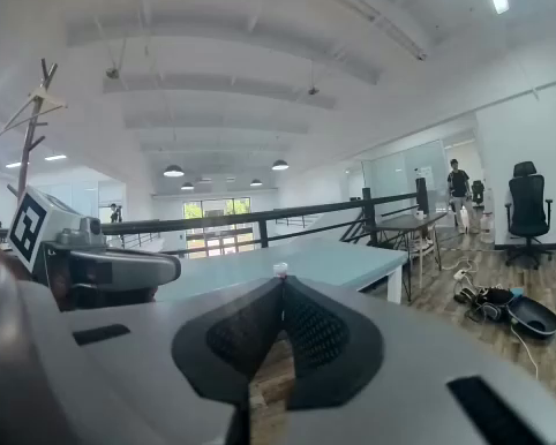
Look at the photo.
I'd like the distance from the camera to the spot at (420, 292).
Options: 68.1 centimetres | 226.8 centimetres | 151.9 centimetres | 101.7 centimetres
151.9 centimetres

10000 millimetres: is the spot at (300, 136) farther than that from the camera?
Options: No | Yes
No

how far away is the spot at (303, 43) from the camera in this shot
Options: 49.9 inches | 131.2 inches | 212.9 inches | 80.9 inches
80.9 inches

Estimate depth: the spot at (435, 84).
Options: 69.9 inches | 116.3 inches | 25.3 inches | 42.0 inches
69.9 inches

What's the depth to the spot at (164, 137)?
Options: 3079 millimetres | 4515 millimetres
4515 millimetres

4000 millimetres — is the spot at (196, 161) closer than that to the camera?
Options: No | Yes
No

